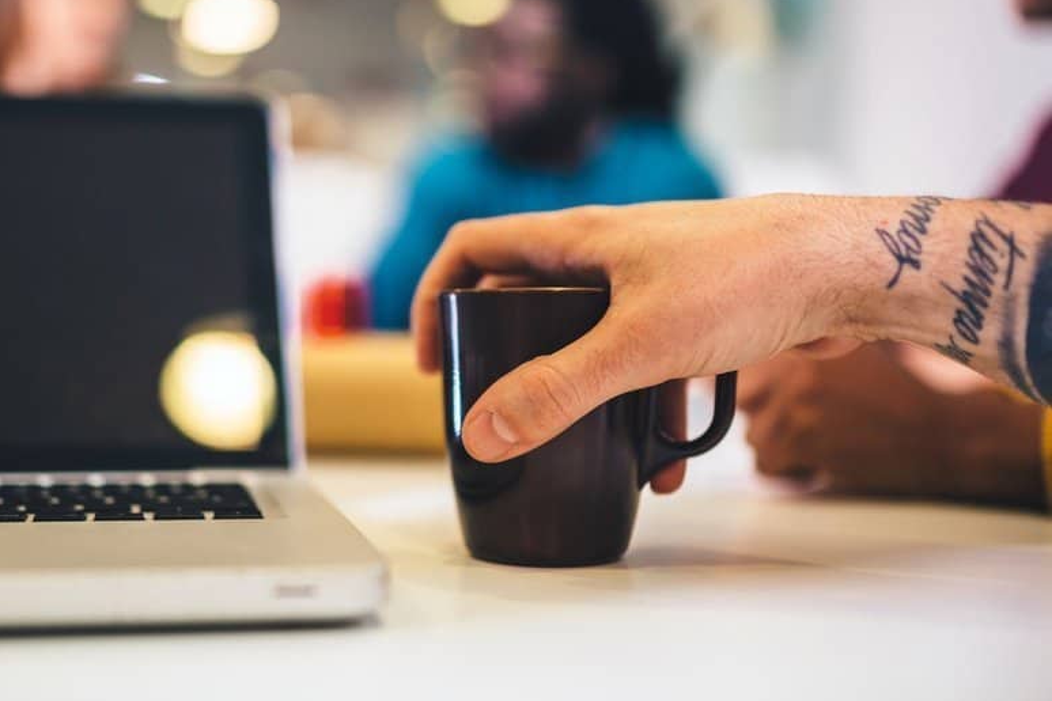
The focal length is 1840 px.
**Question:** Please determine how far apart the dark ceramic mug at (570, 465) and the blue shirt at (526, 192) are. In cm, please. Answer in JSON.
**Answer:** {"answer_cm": 138.5}

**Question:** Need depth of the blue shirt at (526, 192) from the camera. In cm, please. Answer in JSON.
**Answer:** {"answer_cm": 214.6}

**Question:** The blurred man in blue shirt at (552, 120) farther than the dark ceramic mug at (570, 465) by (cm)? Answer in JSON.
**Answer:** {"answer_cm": 142.7}

